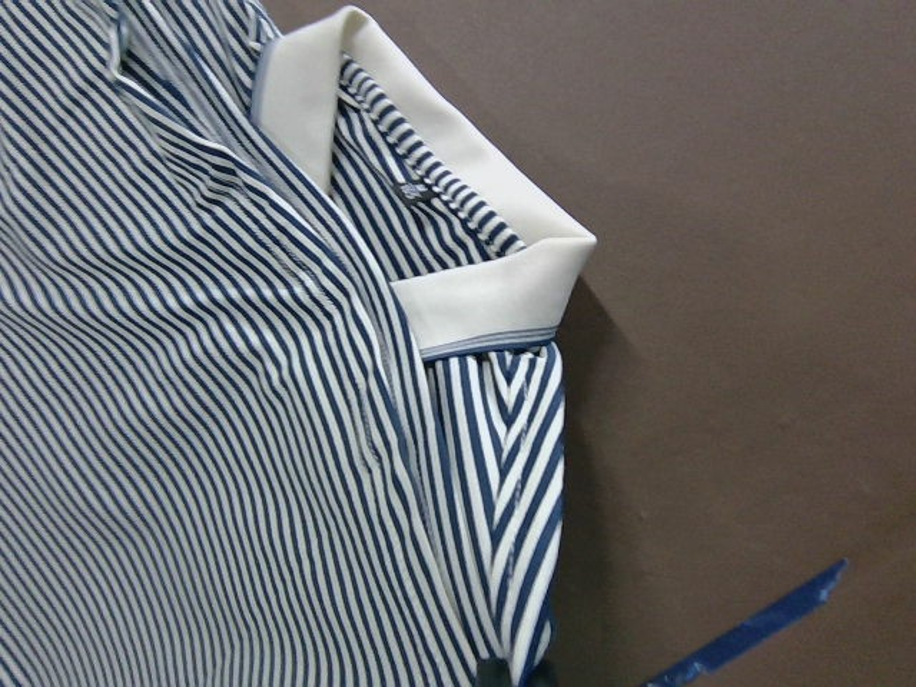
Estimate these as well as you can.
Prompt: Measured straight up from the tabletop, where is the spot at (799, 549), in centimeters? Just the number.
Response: 0.0

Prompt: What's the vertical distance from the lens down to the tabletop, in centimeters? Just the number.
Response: 28.4

